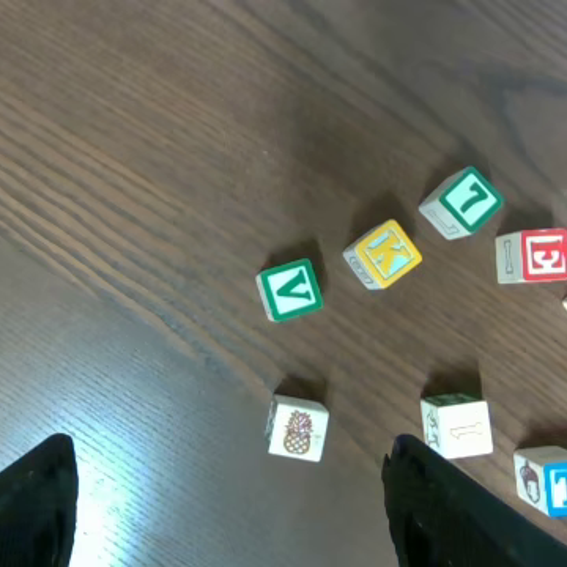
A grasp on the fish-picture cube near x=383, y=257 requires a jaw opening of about 3.5 cm.
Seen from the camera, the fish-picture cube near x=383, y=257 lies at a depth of 29.7 cm.
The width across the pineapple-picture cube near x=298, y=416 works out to 3.3 cm.
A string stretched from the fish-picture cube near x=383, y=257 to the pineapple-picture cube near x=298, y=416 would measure 10.4 cm.
